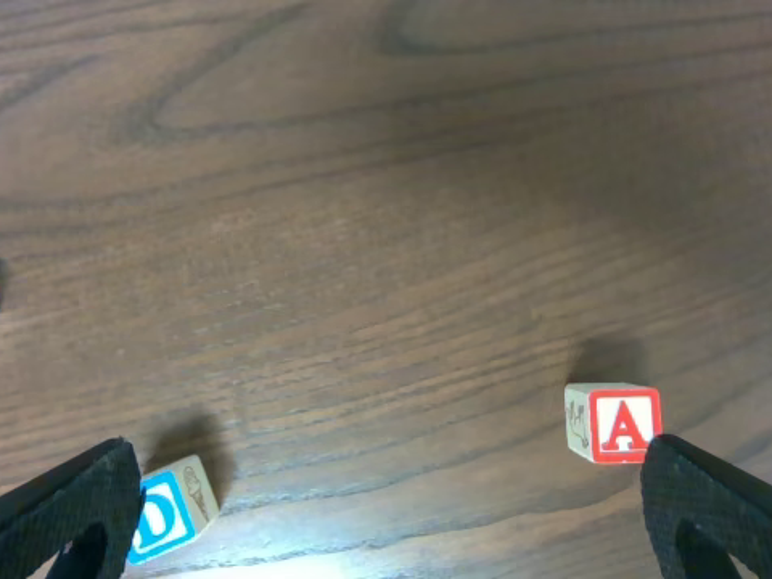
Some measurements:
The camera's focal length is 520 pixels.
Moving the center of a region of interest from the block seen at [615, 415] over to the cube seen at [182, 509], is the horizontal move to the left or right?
Left
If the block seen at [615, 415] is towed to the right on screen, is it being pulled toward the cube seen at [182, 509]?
No
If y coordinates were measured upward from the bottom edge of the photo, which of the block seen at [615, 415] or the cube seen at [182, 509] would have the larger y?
The block
